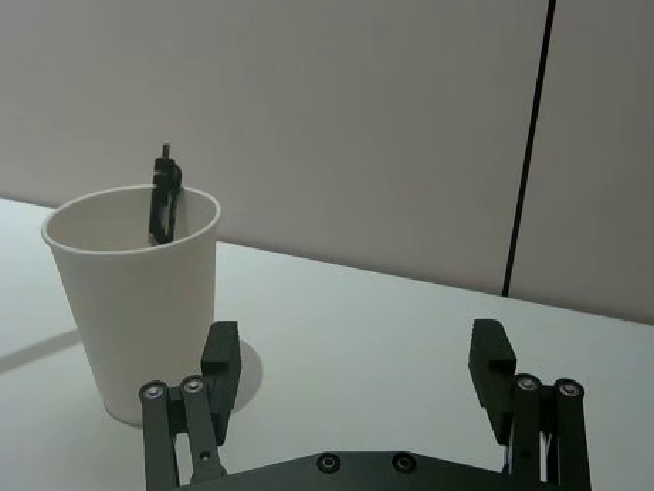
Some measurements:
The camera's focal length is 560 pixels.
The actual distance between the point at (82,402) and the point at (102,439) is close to 36 millimetres.
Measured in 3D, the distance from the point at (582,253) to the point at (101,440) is 341 millimetres.
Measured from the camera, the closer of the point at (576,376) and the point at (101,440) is the point at (101,440).
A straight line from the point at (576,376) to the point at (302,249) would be 241 millimetres long.
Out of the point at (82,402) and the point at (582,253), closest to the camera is the point at (82,402).
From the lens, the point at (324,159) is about 451 millimetres away.
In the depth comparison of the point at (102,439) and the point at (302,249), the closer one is the point at (102,439).
